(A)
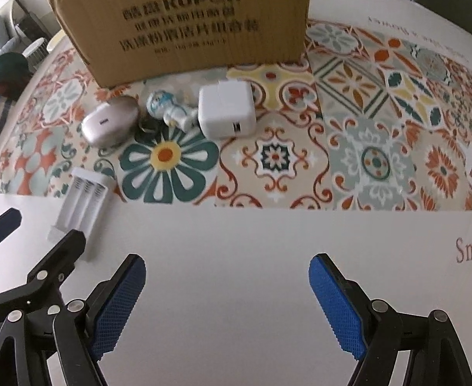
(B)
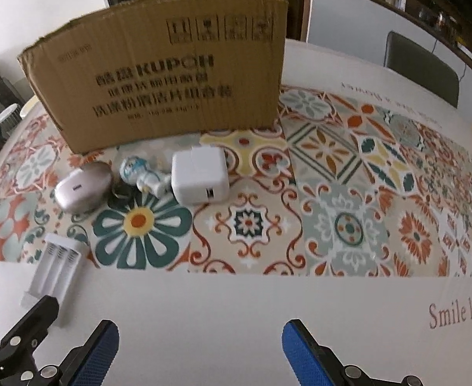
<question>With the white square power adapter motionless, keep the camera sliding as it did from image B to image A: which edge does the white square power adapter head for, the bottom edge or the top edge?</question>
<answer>the top edge</answer>
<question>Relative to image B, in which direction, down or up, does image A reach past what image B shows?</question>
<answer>down</answer>
